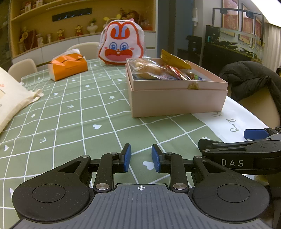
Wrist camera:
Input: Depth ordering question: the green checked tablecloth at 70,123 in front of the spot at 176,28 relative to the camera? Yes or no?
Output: yes
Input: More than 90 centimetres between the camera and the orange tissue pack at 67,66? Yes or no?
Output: no
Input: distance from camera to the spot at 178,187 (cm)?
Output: 5.9
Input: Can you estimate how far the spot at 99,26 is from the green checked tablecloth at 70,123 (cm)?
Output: 147.5
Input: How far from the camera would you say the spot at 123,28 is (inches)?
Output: 18.0
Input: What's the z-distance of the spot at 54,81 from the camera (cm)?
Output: 41.3
